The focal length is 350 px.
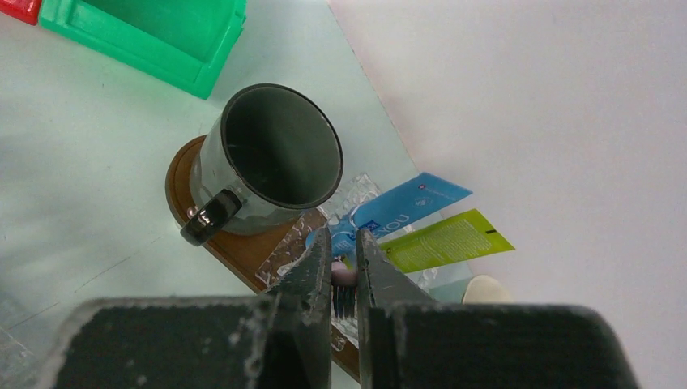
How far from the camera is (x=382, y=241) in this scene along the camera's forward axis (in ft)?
0.884

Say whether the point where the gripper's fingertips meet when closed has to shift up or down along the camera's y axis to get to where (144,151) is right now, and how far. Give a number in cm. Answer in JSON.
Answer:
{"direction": "up", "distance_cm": 5.3}

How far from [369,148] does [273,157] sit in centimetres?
18.1

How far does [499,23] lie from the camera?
0.395 meters

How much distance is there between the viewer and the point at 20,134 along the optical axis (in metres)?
0.234

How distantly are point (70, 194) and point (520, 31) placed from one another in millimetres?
451

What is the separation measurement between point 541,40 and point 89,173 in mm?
445

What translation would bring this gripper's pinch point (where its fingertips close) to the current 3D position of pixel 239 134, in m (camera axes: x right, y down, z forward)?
(-0.082, -0.064, 0.121)

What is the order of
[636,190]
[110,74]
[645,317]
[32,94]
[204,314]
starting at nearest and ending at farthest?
[204,314]
[32,94]
[110,74]
[636,190]
[645,317]

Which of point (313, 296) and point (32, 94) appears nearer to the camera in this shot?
point (313, 296)

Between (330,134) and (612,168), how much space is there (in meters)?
0.320

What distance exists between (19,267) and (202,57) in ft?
0.751

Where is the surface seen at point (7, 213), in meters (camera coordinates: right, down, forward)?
(-0.212, 0.011, 0.216)

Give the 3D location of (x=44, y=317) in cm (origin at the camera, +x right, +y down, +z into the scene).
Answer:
(-18.3, 7.4, 20.9)

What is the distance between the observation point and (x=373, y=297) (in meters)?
0.077

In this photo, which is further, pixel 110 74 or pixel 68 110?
pixel 110 74

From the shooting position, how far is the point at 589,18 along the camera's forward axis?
1.130 ft

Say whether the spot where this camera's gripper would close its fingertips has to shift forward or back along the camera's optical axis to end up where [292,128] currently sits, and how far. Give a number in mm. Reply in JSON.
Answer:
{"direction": "forward", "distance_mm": 120}

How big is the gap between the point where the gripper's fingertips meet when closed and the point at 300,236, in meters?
0.167

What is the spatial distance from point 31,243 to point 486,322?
0.282 meters

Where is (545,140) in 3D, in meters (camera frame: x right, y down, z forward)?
(0.232, -0.064, 0.403)

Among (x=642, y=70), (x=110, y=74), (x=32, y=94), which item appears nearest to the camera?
(x=32, y=94)

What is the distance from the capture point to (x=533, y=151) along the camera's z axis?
41.5 cm

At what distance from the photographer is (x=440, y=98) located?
1.532 feet

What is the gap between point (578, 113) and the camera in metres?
0.375

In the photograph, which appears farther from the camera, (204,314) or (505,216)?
(505,216)

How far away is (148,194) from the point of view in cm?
26.9
